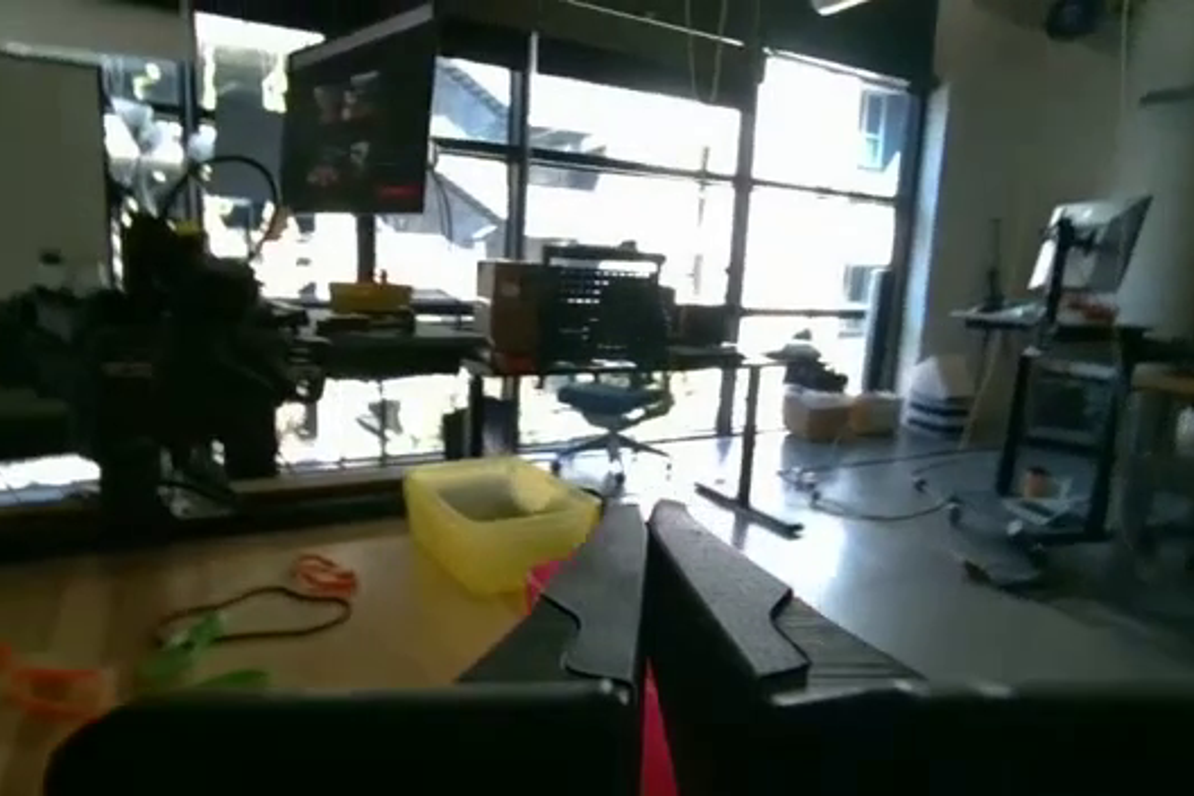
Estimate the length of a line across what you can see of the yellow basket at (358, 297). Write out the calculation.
Physical span ~ 15.1 cm
Opposite edges: (331, 298), (410, 298)
Span in pixels = 410 - 331 = 79 px
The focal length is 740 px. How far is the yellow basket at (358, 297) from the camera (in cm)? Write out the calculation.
Depth = focal length * physical span / span in pixels = 740 * 15.1 / 79 = 141.4 cm
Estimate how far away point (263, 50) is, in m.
2.944
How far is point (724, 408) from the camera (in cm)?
436.5
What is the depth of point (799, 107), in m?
4.401
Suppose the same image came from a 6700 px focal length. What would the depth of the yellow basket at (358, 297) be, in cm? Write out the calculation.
Depth = focal length * physical span / span in pixels = 6700 * 15.1 / 79 = 1280.6 cm
